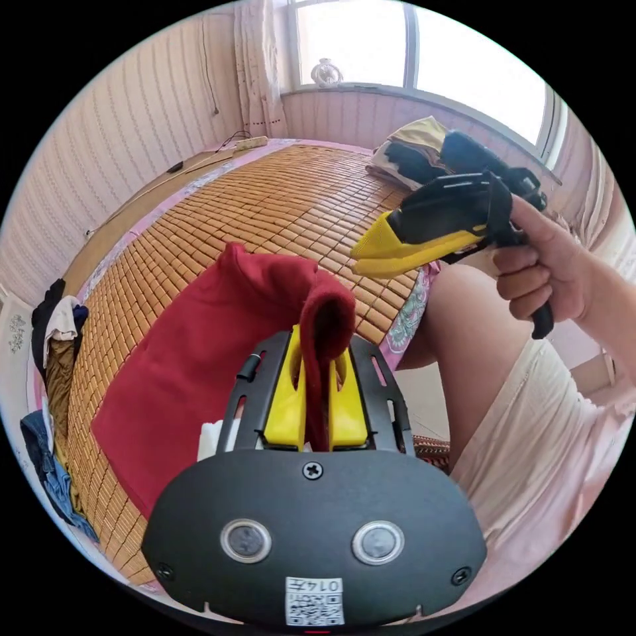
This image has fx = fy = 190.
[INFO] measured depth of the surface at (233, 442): 2.2 in
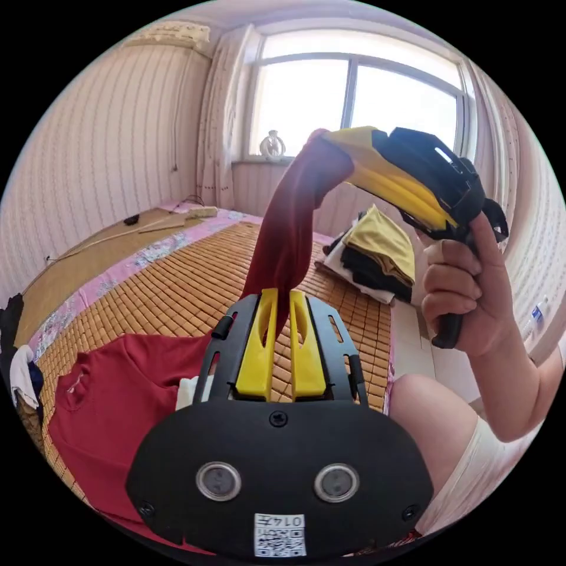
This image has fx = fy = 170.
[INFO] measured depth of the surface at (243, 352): 2.9 in
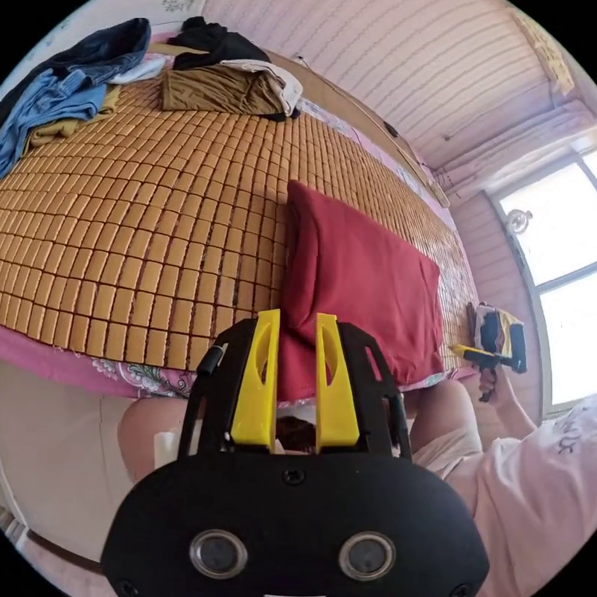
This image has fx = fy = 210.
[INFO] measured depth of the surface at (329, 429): 2.4 in
